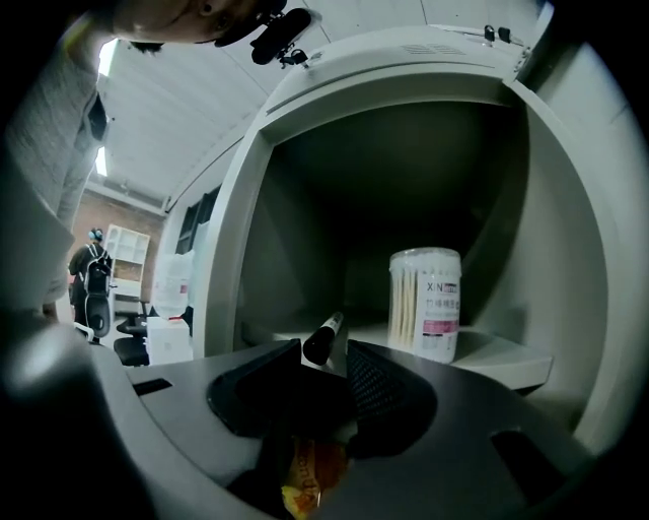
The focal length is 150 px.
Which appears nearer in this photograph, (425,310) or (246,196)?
(425,310)

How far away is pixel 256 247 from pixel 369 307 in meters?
0.35

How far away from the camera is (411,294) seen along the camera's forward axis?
97 millimetres

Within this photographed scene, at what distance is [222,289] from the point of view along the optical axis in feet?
0.37

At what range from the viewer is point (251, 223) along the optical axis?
164 mm

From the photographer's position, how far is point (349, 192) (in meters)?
0.27

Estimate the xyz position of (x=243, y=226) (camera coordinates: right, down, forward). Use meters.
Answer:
(-0.075, -0.034, 0.130)

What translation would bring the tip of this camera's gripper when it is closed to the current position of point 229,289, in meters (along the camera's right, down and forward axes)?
(-0.075, -0.031, 0.012)

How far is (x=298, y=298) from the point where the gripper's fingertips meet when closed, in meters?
0.15

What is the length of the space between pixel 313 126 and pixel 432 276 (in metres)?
0.17

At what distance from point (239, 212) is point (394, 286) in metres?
0.15

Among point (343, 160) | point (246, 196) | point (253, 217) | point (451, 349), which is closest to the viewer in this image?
point (451, 349)

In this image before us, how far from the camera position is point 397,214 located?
0.32 metres

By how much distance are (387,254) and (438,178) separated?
250 millimetres

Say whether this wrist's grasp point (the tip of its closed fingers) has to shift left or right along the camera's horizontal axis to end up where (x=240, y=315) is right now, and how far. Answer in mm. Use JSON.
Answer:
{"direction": "left", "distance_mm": 87}

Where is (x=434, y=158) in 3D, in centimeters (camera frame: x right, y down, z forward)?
(14.8, -14.2, 15.8)

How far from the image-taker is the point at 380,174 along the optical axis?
0.21 m

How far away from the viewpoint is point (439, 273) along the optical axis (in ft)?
0.28

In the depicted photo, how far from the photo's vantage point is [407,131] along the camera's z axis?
0.430ft

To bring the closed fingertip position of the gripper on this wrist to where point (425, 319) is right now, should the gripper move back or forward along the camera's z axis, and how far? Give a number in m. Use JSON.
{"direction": "back", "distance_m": 0.020}

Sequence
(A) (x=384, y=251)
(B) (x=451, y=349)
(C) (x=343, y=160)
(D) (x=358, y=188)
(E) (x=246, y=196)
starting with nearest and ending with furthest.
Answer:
(B) (x=451, y=349), (E) (x=246, y=196), (C) (x=343, y=160), (D) (x=358, y=188), (A) (x=384, y=251)

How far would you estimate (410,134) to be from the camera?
134 mm

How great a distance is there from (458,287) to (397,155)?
184 millimetres

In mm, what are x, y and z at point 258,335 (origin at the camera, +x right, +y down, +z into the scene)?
(-70, 74, 143)

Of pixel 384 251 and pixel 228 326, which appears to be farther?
pixel 384 251

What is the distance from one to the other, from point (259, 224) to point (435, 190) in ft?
0.94

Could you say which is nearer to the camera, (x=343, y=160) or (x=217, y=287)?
(x=217, y=287)
